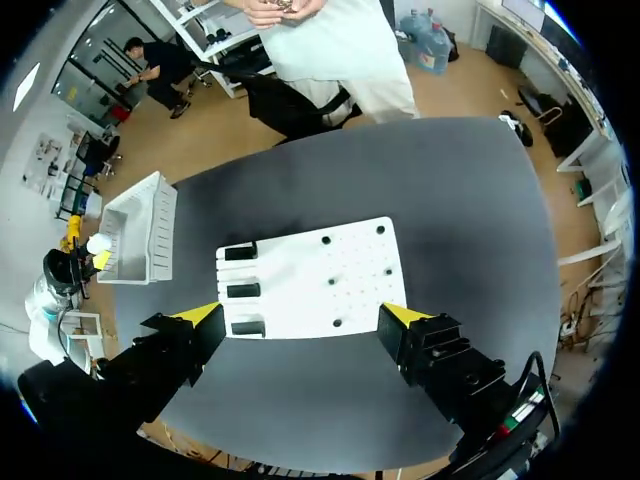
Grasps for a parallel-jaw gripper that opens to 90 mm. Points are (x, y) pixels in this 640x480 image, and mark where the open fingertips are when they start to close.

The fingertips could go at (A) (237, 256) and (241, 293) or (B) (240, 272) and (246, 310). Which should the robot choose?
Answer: B

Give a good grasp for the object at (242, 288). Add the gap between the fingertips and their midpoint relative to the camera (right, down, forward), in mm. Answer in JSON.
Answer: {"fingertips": [[246, 277], [248, 303]], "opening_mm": 41, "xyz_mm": [-97, 91, 318]}

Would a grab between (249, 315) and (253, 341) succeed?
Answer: Yes

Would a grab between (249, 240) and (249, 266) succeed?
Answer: Yes

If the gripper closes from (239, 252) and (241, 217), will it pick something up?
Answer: No

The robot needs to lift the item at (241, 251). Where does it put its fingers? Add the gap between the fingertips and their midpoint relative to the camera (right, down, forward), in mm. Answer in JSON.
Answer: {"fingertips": [[245, 241], [247, 266]], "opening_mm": 41, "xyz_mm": [-100, 34, 332]}

